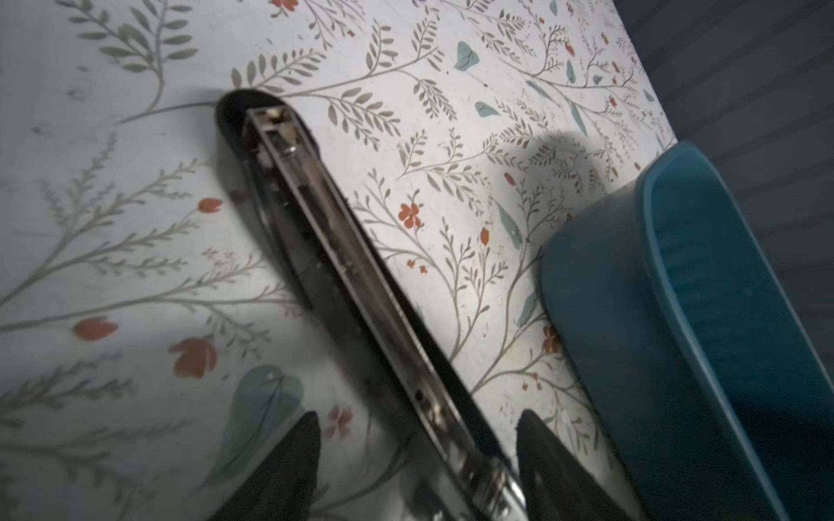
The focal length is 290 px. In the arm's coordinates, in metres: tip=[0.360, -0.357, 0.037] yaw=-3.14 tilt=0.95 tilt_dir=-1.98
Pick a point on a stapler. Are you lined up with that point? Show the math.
Stapler: pixel (316, 202)
Where the gripper would land, going straight down: (415, 429)
Error right in the image ≈ -0.039 m
Error up in the image ≈ 0.066 m
Image right, in the arm's axes = (cos(yaw), sin(yaw)) = (cos(-3.14), sin(-3.14)) = (-1.000, -0.002)
Image up, in the arm's axes = (-sin(yaw), cos(yaw)) = (0.002, -1.000)
Move = error right · image right + error up · image up = -0.039 · (-1.000, -0.002) + 0.066 · (0.002, -1.000) = (0.039, -0.066) m
New position = tip + move = (0.360, -0.357) + (0.039, -0.066) = (0.399, -0.423) m
Distance to move = √(0.039² + (-0.066)²) = 0.077 m
Lined up (within 0.02 m)? 0.077 ≥ 0.02, so no
